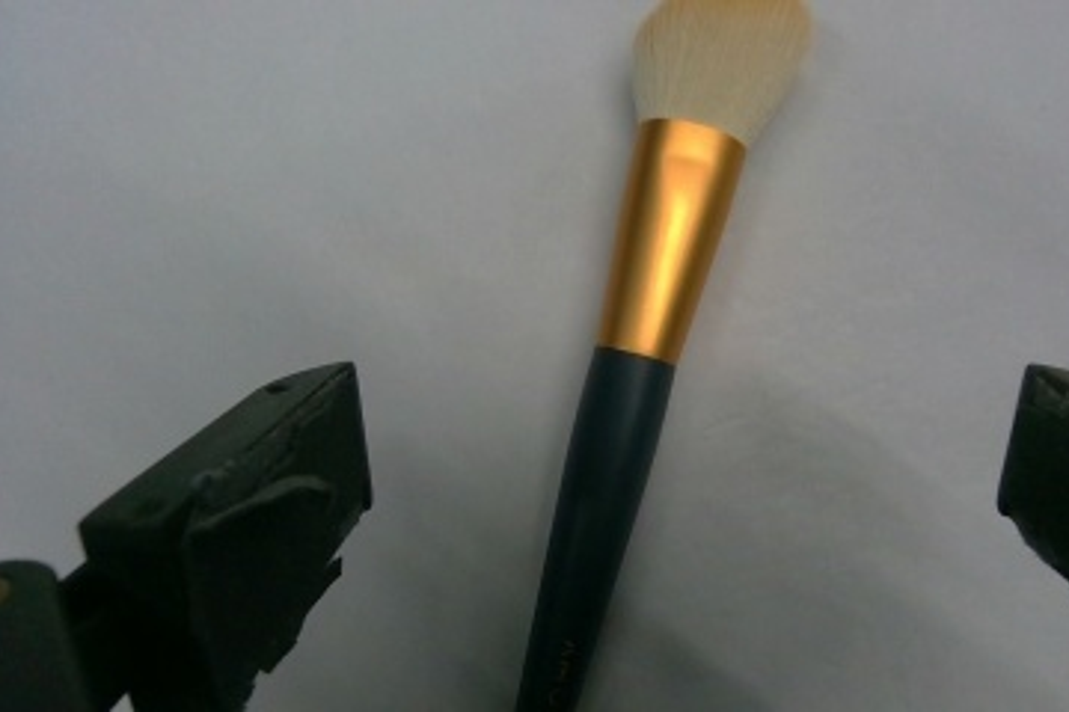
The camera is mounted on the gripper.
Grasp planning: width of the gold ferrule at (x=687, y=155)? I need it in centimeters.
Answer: 2.0 centimeters
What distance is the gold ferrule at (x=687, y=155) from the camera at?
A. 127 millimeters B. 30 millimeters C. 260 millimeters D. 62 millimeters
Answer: A.
